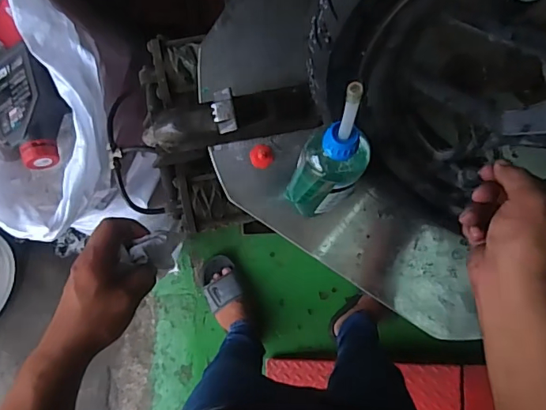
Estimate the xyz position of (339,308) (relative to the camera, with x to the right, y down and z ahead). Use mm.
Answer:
(180, 283, 1317)

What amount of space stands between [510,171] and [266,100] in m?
0.253

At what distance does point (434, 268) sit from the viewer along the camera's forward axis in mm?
584

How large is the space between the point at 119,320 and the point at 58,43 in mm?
490

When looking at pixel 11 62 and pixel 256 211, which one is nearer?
pixel 256 211

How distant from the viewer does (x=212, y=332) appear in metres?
1.309

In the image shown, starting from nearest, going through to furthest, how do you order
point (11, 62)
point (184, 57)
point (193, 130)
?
1. point (193, 130)
2. point (184, 57)
3. point (11, 62)

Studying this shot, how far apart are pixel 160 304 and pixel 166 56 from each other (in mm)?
868

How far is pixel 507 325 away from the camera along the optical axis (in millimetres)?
380

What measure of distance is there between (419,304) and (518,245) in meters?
0.236

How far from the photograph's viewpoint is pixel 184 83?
0.601 m

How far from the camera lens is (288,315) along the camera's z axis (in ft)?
4.360

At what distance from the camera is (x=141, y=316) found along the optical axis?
133.5cm

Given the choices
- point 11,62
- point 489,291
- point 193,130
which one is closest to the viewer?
point 489,291

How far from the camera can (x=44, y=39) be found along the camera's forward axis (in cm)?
72.0

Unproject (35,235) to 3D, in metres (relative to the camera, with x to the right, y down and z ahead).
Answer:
(-0.361, 0.046, 0.719)

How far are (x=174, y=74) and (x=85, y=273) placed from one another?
0.917ft

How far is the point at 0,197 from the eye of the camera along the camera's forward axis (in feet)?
2.461

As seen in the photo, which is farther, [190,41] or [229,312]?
[229,312]

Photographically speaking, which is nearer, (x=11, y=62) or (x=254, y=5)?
(x=254, y=5)

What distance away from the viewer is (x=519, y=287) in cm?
37.5

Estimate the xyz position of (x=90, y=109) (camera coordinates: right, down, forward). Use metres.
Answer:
(-0.278, -0.145, 0.724)

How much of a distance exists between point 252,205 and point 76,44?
16.30 inches
